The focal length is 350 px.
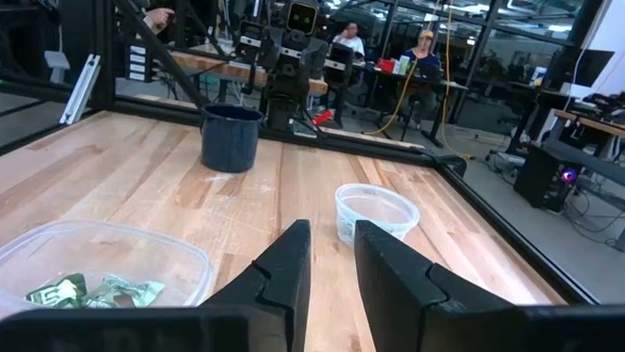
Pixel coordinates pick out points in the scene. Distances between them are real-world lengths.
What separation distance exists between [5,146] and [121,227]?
0.854ft

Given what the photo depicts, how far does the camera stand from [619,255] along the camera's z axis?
95.90 inches

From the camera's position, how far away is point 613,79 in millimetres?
3488

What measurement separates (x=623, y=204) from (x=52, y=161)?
358.9 centimetres

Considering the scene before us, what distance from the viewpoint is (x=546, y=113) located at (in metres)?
3.340

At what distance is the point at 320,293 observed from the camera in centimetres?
34.5

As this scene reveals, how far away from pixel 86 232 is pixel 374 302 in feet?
1.202

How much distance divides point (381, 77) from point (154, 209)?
3.399m

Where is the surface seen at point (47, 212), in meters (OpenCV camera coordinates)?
(-0.286, 0.040, 0.368)

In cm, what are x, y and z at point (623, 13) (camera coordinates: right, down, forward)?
(303.2, -158.5, 345.6)

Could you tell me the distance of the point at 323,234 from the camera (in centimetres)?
44.3

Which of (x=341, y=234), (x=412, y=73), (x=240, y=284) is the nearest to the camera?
(x=240, y=284)

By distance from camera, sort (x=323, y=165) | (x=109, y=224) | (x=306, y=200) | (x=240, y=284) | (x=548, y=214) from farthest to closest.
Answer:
(x=548, y=214) > (x=323, y=165) > (x=306, y=200) > (x=109, y=224) > (x=240, y=284)

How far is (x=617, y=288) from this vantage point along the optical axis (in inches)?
80.29

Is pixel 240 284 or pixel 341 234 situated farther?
pixel 341 234

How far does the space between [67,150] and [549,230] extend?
2.982 m

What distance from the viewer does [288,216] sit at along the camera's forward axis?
1.522ft

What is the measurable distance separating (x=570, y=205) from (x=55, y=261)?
11.767ft

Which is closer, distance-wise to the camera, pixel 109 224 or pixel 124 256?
pixel 124 256

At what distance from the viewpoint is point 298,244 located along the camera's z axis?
87 mm

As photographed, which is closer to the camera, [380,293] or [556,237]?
[380,293]

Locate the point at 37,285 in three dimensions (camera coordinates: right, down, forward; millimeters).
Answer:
(-230, 92, 285)

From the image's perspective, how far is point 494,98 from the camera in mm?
4139
